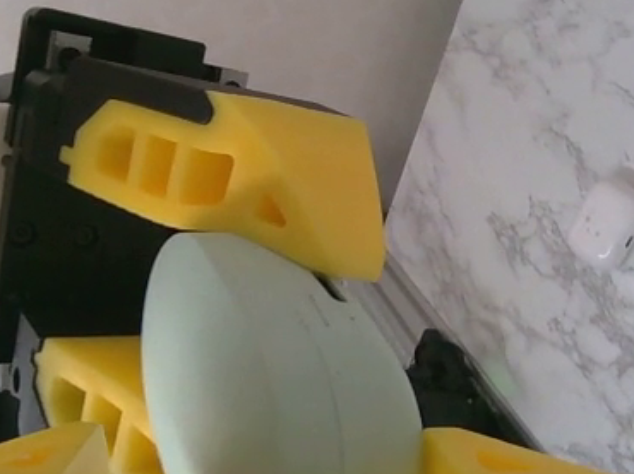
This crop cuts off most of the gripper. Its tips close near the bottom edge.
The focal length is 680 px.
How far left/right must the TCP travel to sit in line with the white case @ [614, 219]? I'd say 233 mm right.
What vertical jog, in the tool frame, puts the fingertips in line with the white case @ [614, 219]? Shift 136 mm down.
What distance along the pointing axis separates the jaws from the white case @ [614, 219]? About 328 mm.
